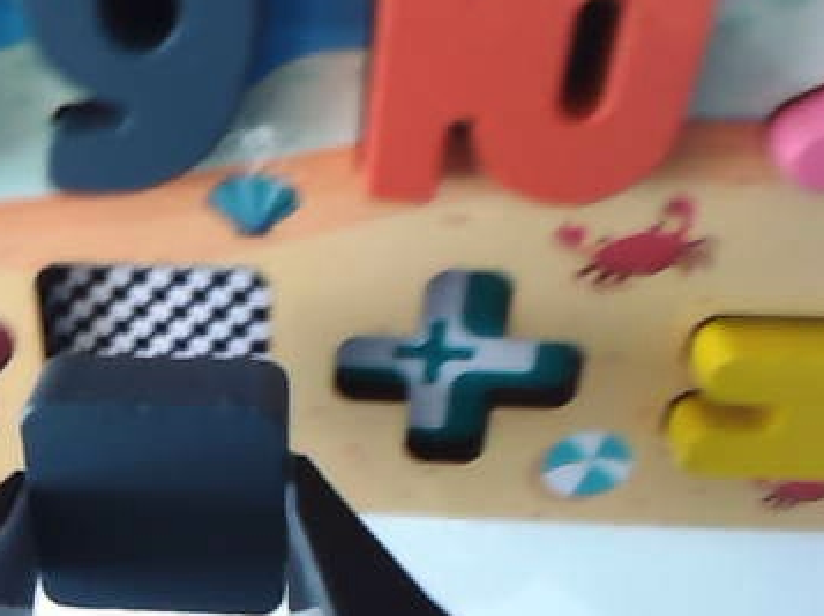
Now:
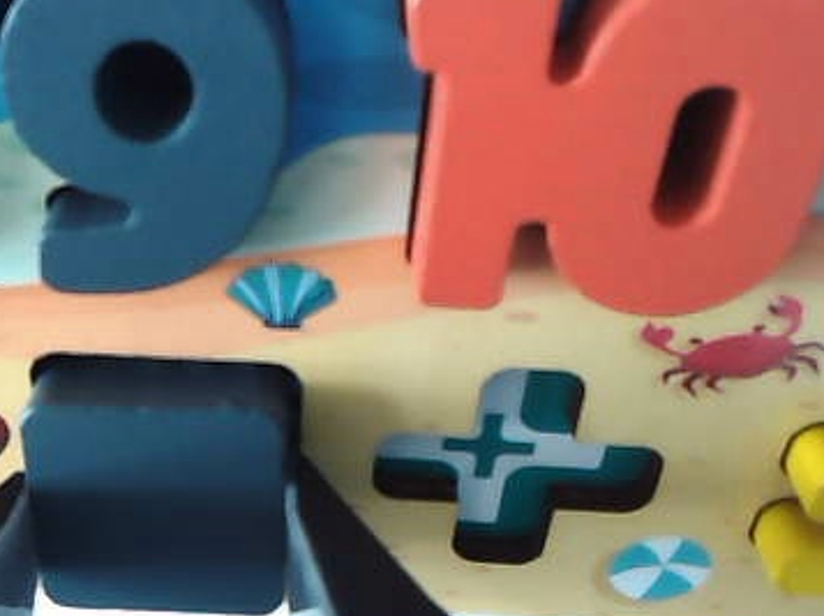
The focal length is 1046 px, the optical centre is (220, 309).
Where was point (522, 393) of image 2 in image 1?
[462, 297]
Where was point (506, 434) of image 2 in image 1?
[450, 341]
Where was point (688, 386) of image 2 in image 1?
[602, 282]
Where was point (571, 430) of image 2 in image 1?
[504, 330]
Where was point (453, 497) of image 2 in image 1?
[404, 398]
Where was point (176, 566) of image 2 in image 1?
moved
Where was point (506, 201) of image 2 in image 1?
[439, 103]
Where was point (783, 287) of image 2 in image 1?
[677, 186]
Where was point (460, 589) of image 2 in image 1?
[411, 492]
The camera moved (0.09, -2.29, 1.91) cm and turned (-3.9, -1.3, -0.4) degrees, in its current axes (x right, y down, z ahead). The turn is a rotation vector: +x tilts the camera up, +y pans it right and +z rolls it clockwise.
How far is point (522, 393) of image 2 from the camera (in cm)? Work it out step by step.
Match in image 1: (462, 297)
Lens distortion: small
With the camera's turn undone = (462, 297) rotated by (3.9, 1.3, 0.4) degrees = (488, 227)
Parallax in y = 227 - 393 = -166 px
Pixels from centre = 227 - 309 = -82 px
Depth = (focal length * move down - pixels from centre * move ahead) / parallax = (1046 * (-2.29) - (-82) * 1.91) / (-166) = (-2395.34 - (-156.62)) / (-166) = -2238.72 / (-166) = 13.5 cm
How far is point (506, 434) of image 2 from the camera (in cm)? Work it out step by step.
Match in image 1: (450, 341)
Lens distortion: small
With the camera's turn undone = (450, 341) rotated by (3.9, 1.3, 0.4) degrees = (475, 271)
Parallax in y = 271 - 434 = -163 px
Pixels from centre = 271 - 309 = -38 px
Depth = (focal length * move down - pixels from centre * move ahead) / parallax = (1046 * (-2.29) - (-38) * 1.91) / (-163) = (-2395.34 - (-72.58)) / (-163) = -2322.76 / (-163) = 14.3 cm
